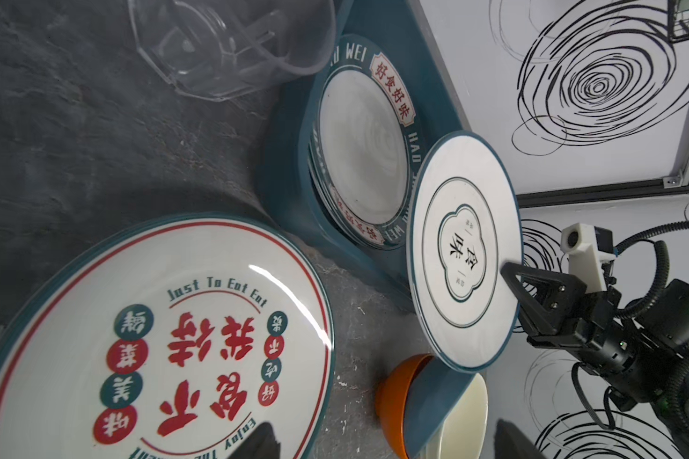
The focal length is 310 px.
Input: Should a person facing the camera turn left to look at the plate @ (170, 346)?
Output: no
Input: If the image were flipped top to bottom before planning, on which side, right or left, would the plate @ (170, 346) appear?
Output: left
